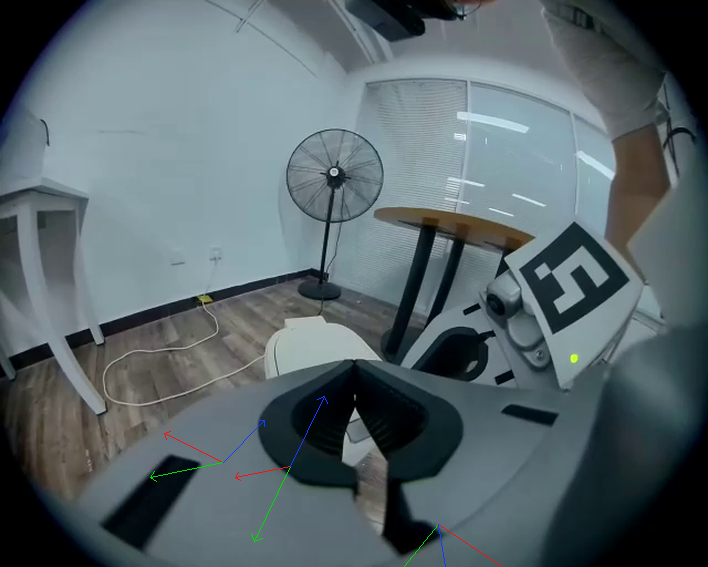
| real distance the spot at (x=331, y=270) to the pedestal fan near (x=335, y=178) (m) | 1.0 |
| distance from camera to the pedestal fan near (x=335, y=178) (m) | 1.3 |
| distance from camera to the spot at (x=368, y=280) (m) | 1.8 |
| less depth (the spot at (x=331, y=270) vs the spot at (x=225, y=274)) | spot at (x=225, y=274) |
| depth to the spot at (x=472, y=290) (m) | 1.3 |
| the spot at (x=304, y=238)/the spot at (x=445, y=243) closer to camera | spot at (x=445, y=243) |
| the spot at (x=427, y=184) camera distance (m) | 1.3 |
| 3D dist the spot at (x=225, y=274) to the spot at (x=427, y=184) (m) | 1.9 |
